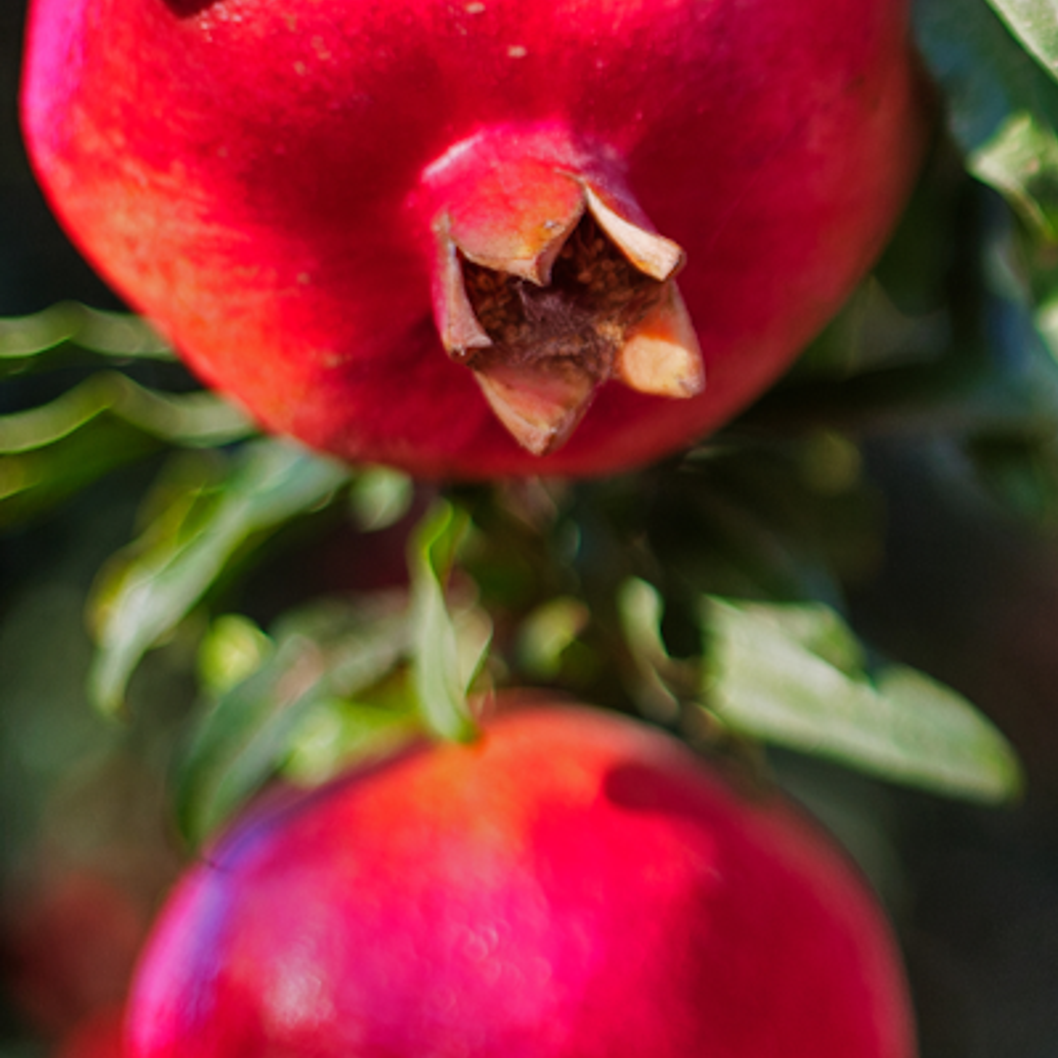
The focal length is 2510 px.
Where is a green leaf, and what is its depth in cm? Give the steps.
Location: (847, 701)
Endpoints: (706, 635), (1019, 783)
Size in pixels = √((1019 - 706)² + (783 - 635)²) = 346 px
Physical size ≈ 4.2 cm
Distance from the camera = focal length · physical size / size in pixels = 2510 · 4.2 / 346 = 30.5 cm
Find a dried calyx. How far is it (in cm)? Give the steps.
Location: (555, 293)
Endpoints: (454, 155), (645, 393)
Size in pixels = √((645 - 454)² + (393 - 155)²) = 305 px
Physical size ≈ 2.9 cm
Distance from the camera = focal length · physical size / size in pixels = 2510 · 2.9 / 305 = 23.9 cm
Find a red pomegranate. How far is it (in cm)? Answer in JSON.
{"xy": [494, 67], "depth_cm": 23.6}
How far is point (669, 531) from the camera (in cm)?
32.0
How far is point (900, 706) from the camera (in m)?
0.304
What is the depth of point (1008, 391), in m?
0.316
